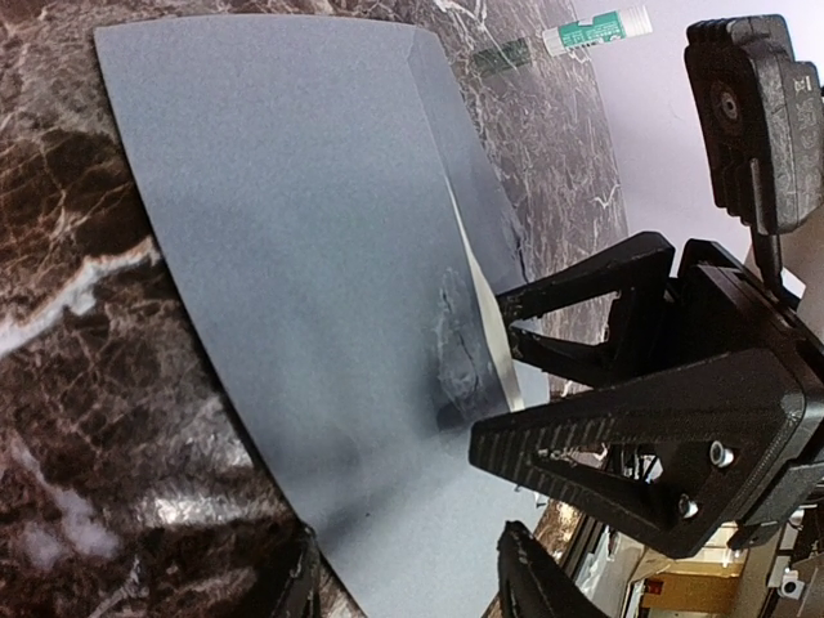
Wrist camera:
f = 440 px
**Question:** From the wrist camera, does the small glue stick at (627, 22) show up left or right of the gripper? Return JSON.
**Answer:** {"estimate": "right"}

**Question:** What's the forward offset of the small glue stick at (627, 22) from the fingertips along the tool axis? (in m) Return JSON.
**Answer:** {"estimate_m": 0.260}

